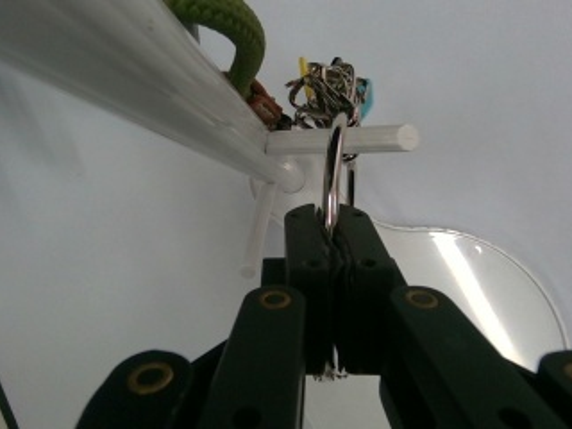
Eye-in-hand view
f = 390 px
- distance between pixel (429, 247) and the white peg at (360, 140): 18.5 centimeters
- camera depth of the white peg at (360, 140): 8.8 centimeters
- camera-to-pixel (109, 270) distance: 29.3 centimeters
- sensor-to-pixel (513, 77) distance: 24.5 centimeters
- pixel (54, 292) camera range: 30.1 centimeters
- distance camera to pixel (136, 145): 28.8 centimeters
